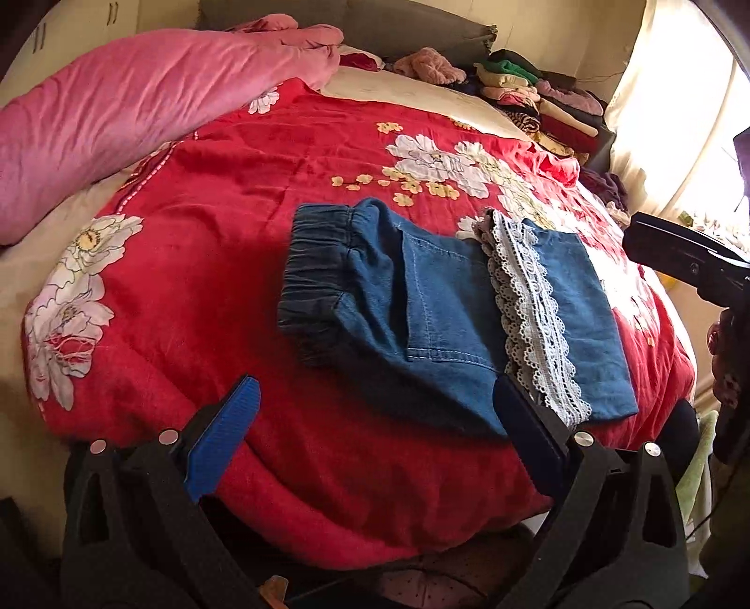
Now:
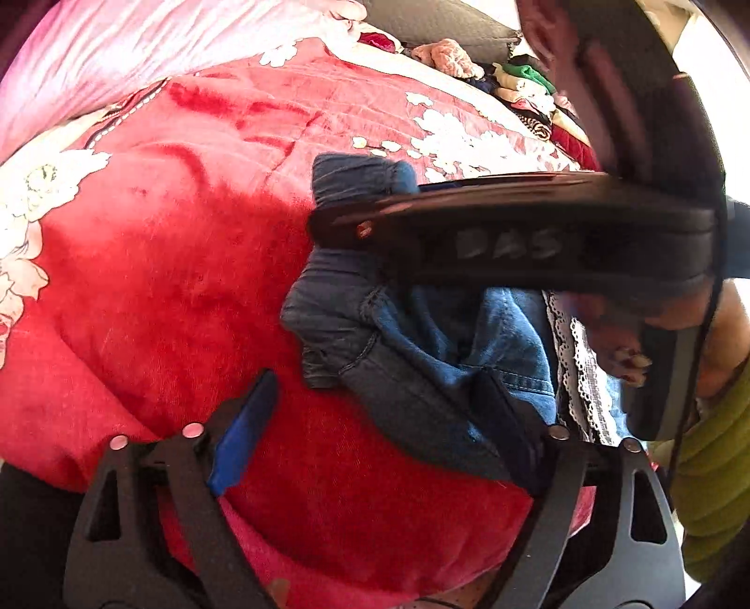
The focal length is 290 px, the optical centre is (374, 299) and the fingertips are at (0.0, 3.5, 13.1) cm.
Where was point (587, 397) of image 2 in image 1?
[534, 365]
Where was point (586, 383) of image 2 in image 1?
[533, 353]
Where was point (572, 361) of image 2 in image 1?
[519, 336]
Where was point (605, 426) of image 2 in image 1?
[552, 389]
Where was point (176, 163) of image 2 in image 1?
[195, 223]
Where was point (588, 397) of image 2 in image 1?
[535, 365]
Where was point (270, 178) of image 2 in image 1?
[267, 225]
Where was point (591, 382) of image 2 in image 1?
[539, 353]
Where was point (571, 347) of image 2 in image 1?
[519, 325]
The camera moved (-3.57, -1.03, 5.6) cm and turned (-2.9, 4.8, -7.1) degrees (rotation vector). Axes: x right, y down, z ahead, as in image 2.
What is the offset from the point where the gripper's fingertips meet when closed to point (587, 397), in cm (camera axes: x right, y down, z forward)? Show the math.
Same point in image 1: (534, 365)
Lens distortion: too large to triangulate
Depth by eye: about 13.1 cm
Right of the camera: about 12.7 cm
Down from the camera: about 5.9 cm
Offset = (right, down, depth) - fingertips = (12.7, 5.9, 13.1) - (0.0, 3.5, 13.1) = (12.7, 2.4, 0.0) cm
Is that point where the fingertips would close? no
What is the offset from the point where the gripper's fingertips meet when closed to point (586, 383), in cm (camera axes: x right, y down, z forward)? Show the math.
Same point in image 1: (533, 353)
Lens distortion: too large to triangulate
Depth by eye: about 13.5 cm
Right of the camera: about 12.8 cm
Down from the camera: about 5.1 cm
Offset = (right, down, depth) - fingertips = (12.8, 5.1, 13.5) - (0.0, 3.5, 13.1) = (12.8, 1.6, 0.4) cm
Is that point where the fingertips would close? no
